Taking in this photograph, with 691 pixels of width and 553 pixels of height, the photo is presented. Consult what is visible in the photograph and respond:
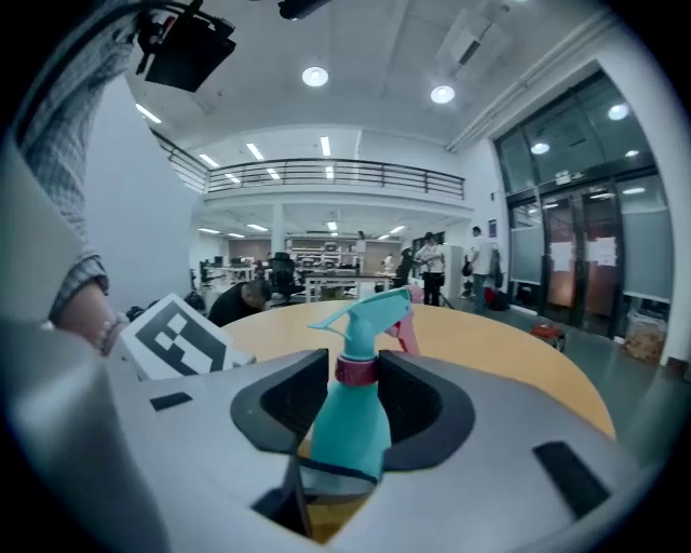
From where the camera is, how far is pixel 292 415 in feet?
0.20

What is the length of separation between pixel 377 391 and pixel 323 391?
3.6cm

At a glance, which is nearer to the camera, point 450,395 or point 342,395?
point 450,395

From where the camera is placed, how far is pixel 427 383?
0.187 feet

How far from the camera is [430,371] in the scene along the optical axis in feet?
0.21

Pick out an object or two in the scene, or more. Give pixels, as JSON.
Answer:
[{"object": "pink trigger", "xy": [408, 335]}]

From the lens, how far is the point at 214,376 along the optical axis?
0.05 m

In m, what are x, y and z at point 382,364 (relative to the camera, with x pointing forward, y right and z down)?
(0.091, 0.020, 0.057)

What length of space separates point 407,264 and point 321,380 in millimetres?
2784

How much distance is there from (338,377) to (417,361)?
5.1 centimetres

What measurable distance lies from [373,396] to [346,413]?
0.02 metres

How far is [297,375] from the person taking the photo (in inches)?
2.70

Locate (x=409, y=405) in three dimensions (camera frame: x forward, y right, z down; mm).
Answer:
(65, 30, 66)

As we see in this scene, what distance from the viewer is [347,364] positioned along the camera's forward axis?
3.69 inches

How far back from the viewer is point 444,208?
13.525ft

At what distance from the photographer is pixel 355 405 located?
0.09 m

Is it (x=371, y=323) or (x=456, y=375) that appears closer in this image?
(x=456, y=375)
